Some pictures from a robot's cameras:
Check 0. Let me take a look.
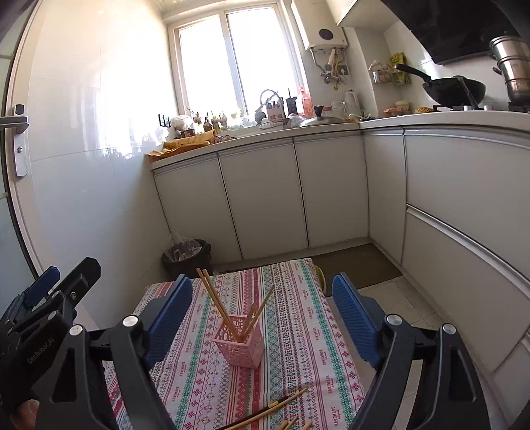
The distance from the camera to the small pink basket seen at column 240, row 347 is 33cm.
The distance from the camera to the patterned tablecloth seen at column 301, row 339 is 41cm.
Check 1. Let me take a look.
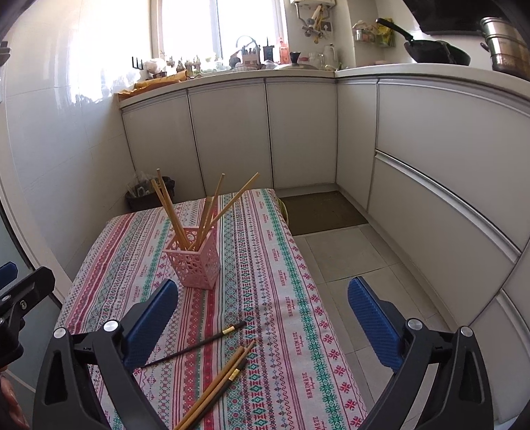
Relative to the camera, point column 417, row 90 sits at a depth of 46cm.
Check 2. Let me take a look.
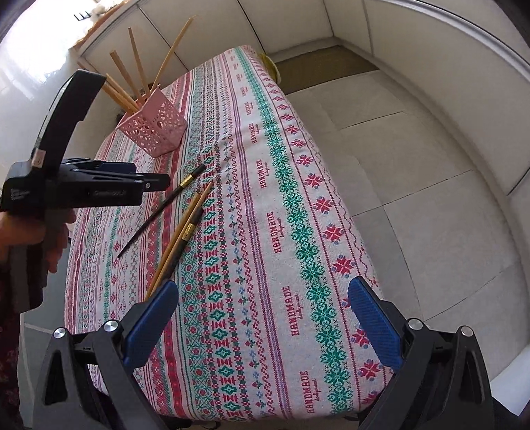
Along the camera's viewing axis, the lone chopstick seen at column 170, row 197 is 27cm out.
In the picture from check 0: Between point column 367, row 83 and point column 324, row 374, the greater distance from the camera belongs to point column 367, row 83.
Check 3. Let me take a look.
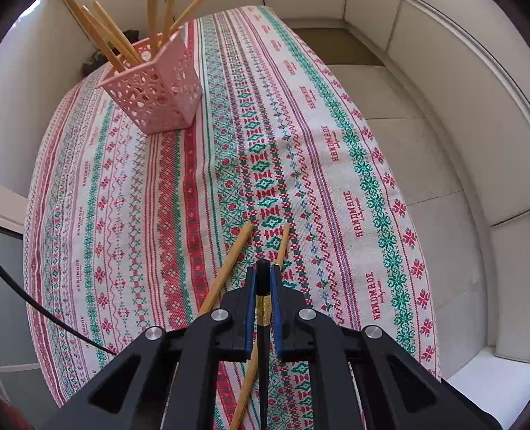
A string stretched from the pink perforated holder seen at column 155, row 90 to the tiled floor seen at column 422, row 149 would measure 71cm.
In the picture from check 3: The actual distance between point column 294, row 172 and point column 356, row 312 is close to 13cm.
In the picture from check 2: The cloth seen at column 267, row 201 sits 21cm from the camera.
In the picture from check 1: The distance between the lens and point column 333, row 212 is 115cm.
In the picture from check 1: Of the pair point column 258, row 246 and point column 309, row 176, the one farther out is point column 309, row 176.
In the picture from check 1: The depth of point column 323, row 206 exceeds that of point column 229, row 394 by 100cm.
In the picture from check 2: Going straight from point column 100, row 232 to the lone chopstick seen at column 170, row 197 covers 21cm.
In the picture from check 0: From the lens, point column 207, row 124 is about 152cm away.
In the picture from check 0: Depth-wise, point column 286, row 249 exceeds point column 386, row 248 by 23cm.
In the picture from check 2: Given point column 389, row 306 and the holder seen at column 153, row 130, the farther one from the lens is the holder seen at column 153, row 130.
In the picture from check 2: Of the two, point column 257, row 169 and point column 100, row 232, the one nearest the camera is point column 257, row 169.
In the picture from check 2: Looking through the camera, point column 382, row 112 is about 58cm away.
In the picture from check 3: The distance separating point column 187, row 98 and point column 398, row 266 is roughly 26cm.
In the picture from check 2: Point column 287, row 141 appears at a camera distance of 23cm.
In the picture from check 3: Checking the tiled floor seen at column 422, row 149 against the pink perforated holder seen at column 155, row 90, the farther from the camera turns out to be the tiled floor.
